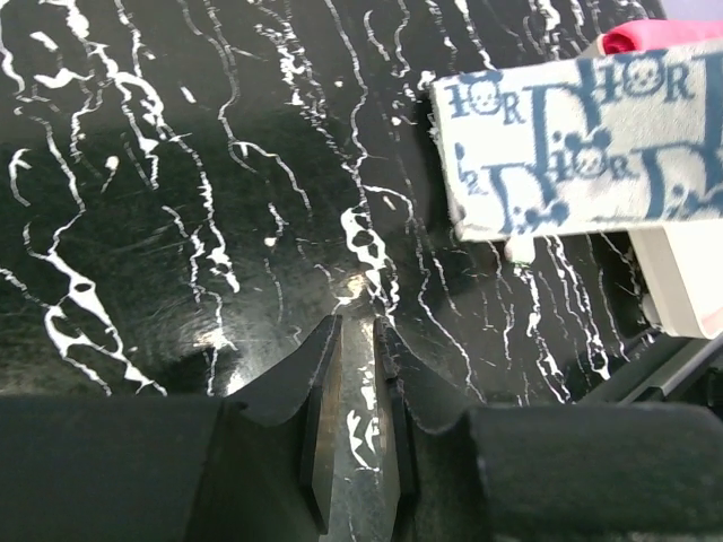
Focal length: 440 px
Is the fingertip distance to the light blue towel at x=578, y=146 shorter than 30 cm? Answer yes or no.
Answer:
yes
